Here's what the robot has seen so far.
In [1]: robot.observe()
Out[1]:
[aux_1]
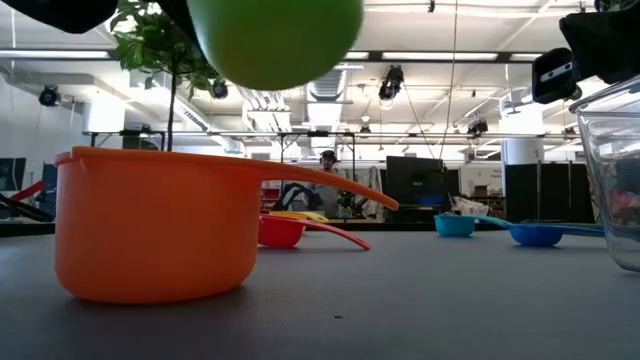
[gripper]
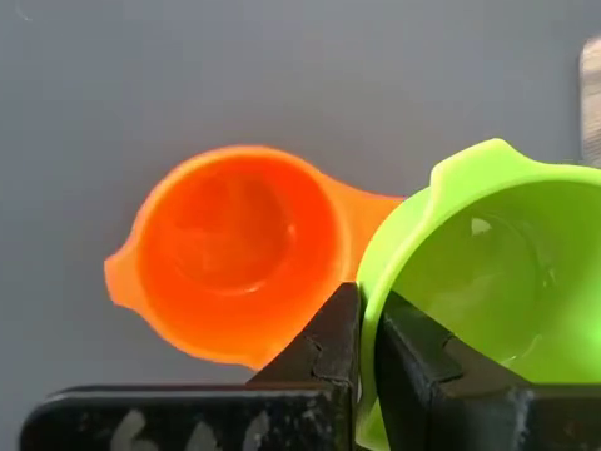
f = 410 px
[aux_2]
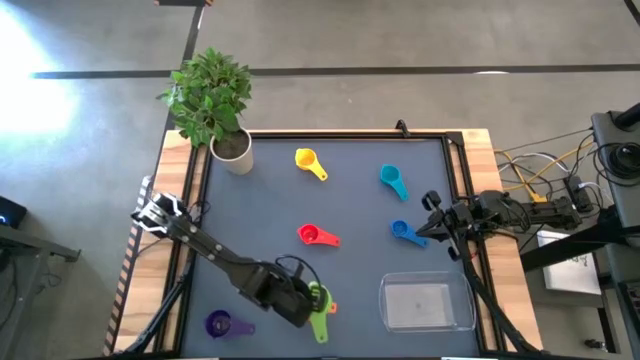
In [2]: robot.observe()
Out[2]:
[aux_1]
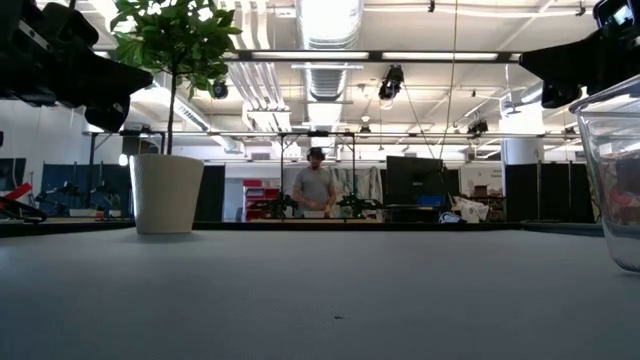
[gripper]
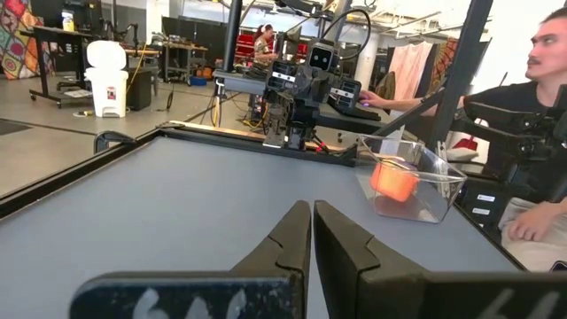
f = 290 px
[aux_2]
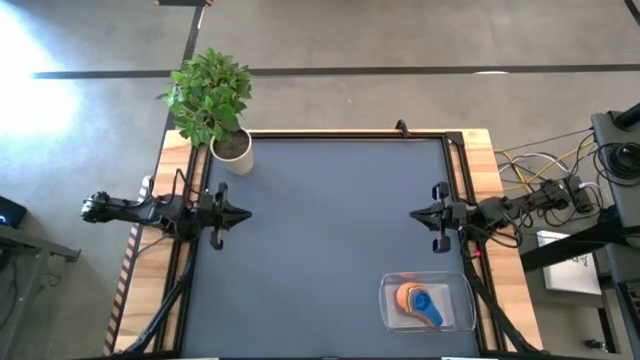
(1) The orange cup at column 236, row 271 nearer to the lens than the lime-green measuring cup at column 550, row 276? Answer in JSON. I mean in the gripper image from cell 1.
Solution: {"estimate": false}
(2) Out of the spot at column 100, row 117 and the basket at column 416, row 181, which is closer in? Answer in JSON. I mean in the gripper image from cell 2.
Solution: {"estimate": "basket at column 416, row 181"}
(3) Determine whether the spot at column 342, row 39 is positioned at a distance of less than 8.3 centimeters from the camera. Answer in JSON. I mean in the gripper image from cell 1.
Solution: {"estimate": false}
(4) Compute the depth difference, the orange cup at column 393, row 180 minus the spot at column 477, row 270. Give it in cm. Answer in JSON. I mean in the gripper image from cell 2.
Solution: {"estimate_cm": 9.1}
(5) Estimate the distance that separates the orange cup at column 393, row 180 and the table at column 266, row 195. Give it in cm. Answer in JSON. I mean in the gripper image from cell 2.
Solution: {"estimate_cm": 23.1}
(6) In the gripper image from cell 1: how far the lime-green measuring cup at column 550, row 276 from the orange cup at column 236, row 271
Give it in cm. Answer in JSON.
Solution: {"estimate_cm": 13.7}
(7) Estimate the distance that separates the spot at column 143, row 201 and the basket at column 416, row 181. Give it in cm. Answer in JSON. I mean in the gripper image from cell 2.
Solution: {"estimate_cm": 45.8}
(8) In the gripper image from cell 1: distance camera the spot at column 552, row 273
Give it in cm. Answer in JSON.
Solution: {"estimate_cm": 11.9}
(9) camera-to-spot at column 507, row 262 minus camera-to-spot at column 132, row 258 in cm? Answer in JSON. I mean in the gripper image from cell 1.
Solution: {"estimate_cm": -2.8}
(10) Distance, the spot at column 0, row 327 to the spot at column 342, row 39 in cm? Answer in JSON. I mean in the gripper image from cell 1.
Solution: {"estimate_cm": 20.6}
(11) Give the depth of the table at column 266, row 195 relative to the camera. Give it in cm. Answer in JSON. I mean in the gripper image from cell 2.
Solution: {"estimate_cm": 54.0}
